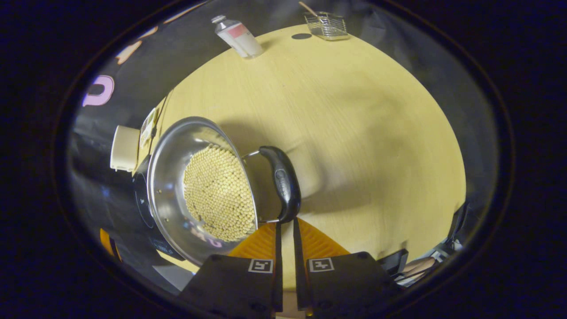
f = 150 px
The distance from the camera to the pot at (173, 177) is 247 millimeters.
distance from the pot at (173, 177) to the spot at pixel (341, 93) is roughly 380 millimeters
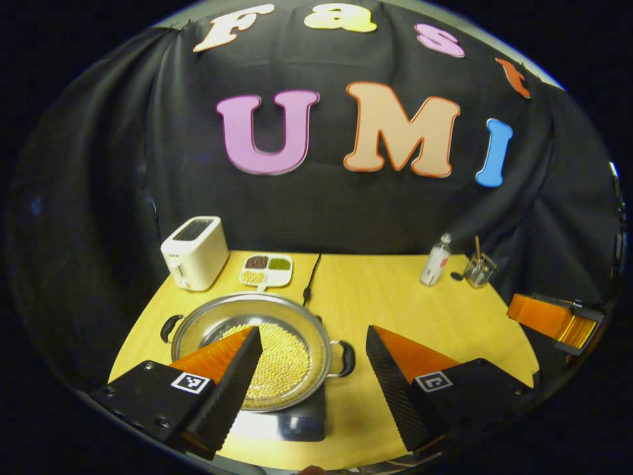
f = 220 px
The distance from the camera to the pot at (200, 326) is 336 millimeters.
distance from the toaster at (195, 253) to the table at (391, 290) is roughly 553 millimeters
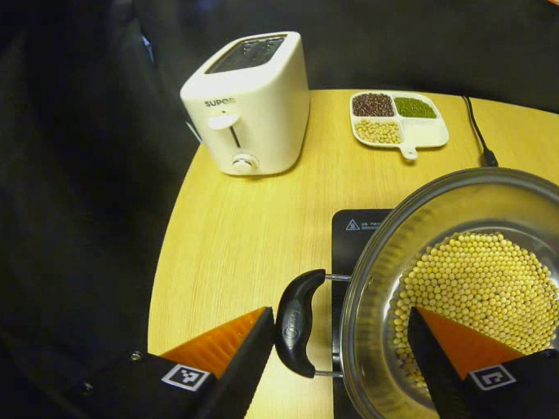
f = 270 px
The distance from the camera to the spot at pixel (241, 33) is 365 millimeters.
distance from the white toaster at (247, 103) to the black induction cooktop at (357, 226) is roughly 167 millimeters
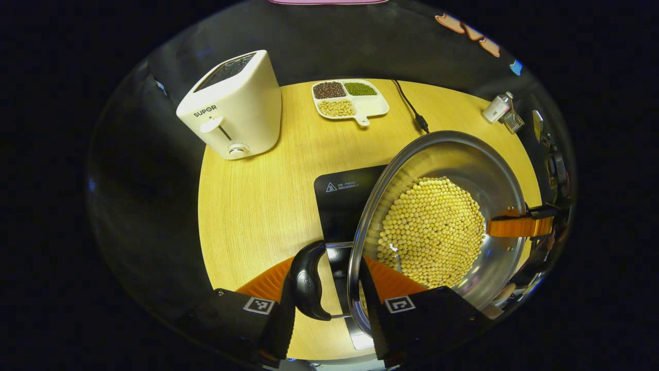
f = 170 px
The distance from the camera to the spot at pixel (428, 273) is 153 millimeters.
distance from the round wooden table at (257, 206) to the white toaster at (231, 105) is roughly 159 millimeters
